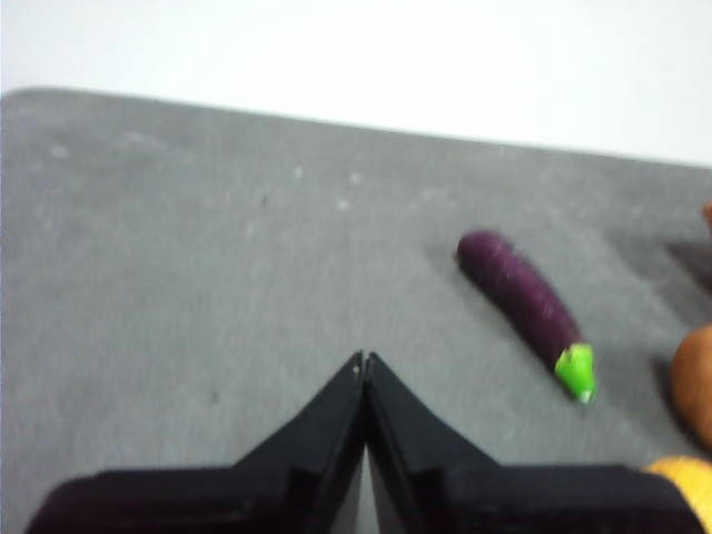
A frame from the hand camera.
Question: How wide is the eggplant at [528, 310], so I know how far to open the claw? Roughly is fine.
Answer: 4 centimeters

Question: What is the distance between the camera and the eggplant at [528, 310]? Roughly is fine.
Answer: 36 centimeters

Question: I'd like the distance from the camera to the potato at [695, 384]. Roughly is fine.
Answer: 30 centimeters

